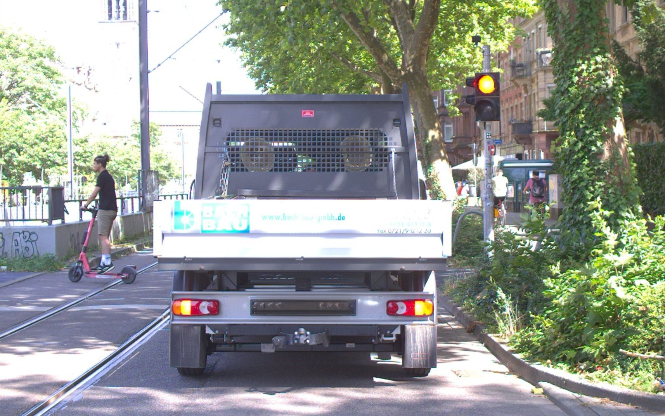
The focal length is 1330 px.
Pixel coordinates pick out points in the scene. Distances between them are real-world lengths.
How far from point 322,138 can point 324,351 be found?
216cm

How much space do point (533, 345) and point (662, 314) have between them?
5.88 ft

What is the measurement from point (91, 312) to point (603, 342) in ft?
25.7

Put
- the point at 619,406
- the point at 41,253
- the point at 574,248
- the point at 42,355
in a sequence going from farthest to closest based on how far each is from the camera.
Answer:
1. the point at 41,253
2. the point at 574,248
3. the point at 42,355
4. the point at 619,406

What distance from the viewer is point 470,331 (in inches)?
537

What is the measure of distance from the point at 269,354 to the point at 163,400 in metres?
1.23

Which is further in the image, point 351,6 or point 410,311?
point 351,6

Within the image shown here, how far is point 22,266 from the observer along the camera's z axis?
75.9ft

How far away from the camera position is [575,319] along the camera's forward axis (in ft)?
34.2

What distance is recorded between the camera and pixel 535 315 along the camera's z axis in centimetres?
1303

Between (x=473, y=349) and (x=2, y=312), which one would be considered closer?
(x=473, y=349)

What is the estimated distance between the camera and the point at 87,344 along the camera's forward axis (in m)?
12.7

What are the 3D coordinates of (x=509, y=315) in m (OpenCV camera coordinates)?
(1.80, 1.08, 13.50)

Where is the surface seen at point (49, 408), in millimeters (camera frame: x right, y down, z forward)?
(-1927, 1357, 9066)

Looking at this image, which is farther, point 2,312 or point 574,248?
point 2,312

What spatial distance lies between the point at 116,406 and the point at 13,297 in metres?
9.30

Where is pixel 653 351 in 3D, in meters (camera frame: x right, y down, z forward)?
(2.24, 1.00, 9.30)

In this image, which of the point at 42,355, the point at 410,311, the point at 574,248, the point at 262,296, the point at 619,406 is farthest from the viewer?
the point at 574,248

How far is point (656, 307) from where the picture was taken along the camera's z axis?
9.53 m

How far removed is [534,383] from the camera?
10293 mm

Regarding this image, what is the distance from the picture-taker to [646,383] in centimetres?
909

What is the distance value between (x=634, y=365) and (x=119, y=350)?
4.93 meters

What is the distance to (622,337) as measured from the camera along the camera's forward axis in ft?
31.9
